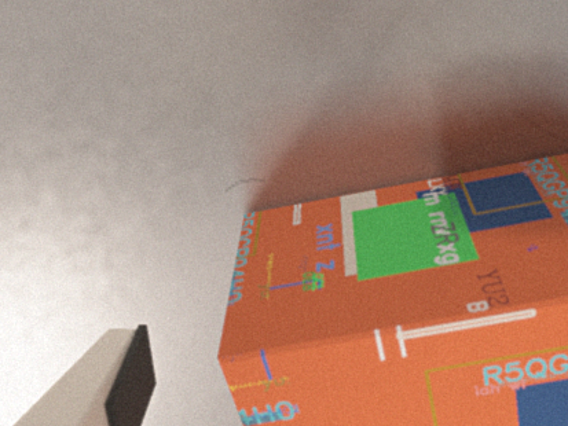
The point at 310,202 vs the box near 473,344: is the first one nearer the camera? Nope.
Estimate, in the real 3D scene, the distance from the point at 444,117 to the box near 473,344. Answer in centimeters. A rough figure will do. 6 cm.
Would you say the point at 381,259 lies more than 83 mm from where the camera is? Yep.
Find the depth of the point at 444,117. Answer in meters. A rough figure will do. 0.15 m.
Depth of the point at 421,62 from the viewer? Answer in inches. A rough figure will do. 6 in.
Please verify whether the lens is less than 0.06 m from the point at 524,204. Nope.
